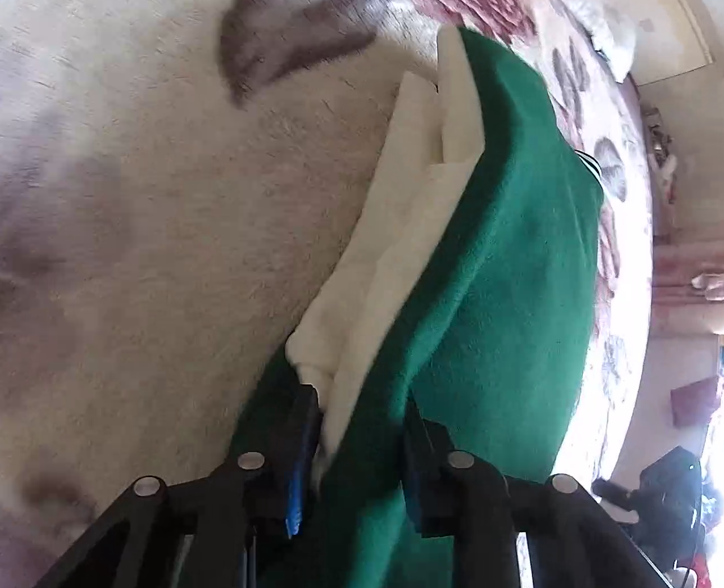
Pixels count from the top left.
Range to the spot at x=610, y=181?
(A) 467 mm
(B) 271 mm
Answer:
(A) 467 mm
The spot at x=498, y=22 is how far from the camera?
(A) 497 mm
(B) 325 mm
Answer:
(B) 325 mm
What distance separates the spot at x=248, y=414 from the camera?
(A) 108 mm
(B) 152 mm
Answer:
(B) 152 mm
How far away from the viewer does the spot at x=351, y=107 sit?
(A) 195 mm
(B) 108 mm
(C) 60 mm
Answer:
(A) 195 mm
What depth would a depth sensor at the camera report for the spot at x=284, y=342?
(A) 102 mm
(B) 166 mm
Answer:
(B) 166 mm
distance from camera to the spot at x=75, y=128?
(A) 69 mm
(B) 110 mm
Answer:
(B) 110 mm
